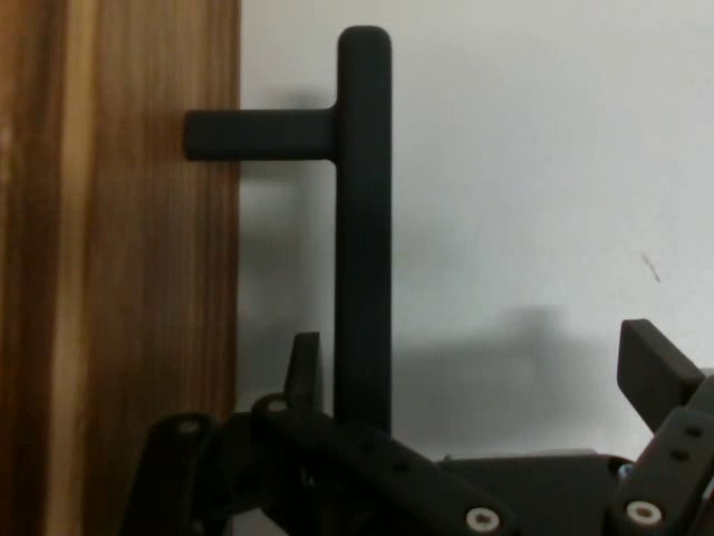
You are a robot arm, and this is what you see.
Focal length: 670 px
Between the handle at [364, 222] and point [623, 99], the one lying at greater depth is point [623, 99].
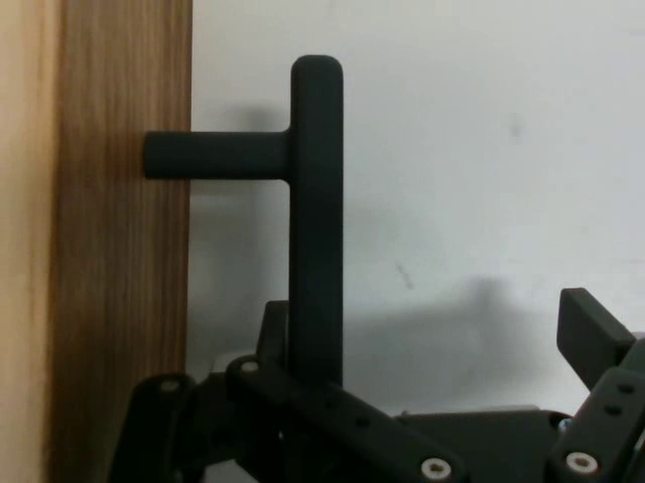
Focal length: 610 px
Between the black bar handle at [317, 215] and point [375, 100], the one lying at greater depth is point [375, 100].
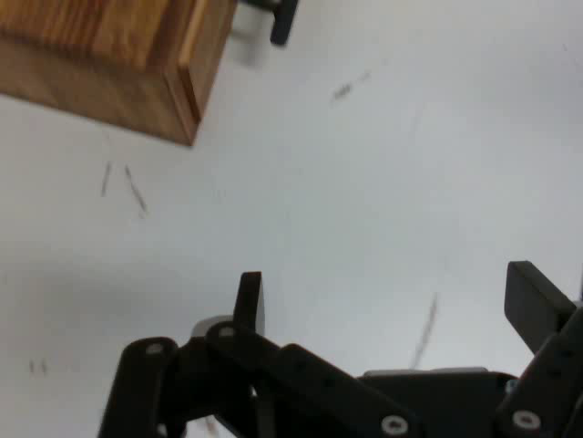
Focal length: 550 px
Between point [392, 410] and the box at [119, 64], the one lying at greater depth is the box at [119, 64].
